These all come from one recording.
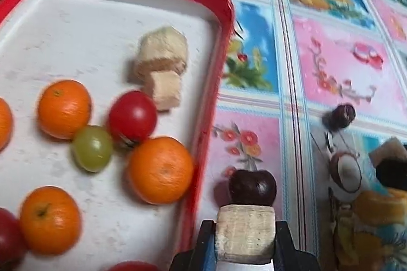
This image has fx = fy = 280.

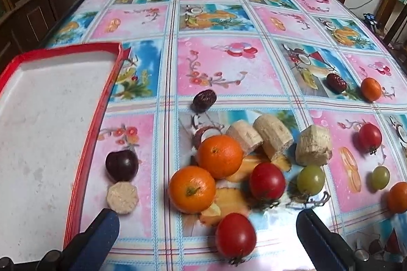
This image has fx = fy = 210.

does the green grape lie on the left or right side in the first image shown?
Left.

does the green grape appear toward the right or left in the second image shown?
Right.

